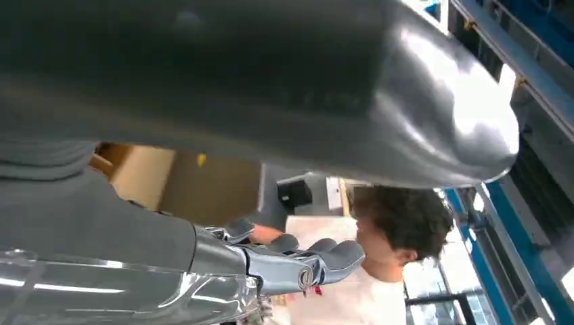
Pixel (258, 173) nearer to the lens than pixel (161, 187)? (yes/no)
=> yes
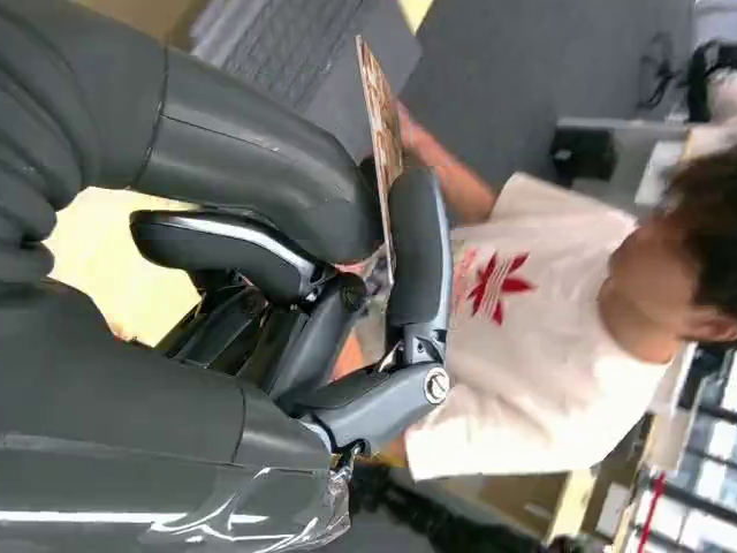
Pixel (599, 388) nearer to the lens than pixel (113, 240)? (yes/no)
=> no
